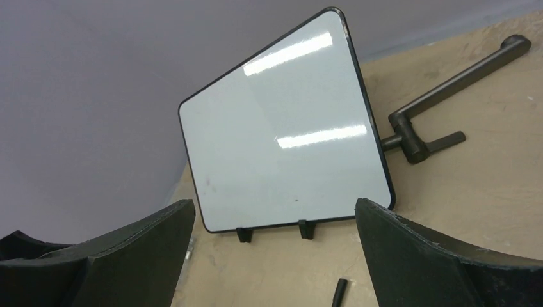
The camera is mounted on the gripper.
The lateral offset of the whiteboard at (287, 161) from the gripper fingertips is 2.1 centimetres to the right.
To be level with the whiteboard, the gripper must still advance 22.7 centimetres.
